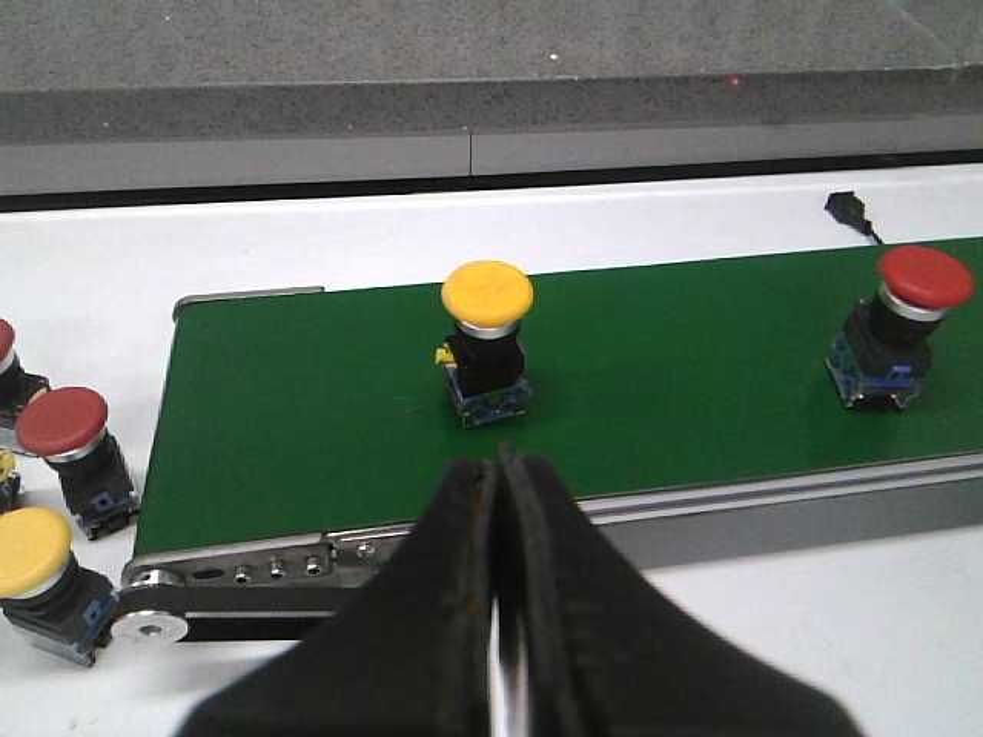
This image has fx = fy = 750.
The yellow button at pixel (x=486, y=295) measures 4 cm across.
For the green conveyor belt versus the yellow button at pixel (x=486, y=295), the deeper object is the green conveyor belt.
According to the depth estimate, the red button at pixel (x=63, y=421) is 34 cm from the camera.
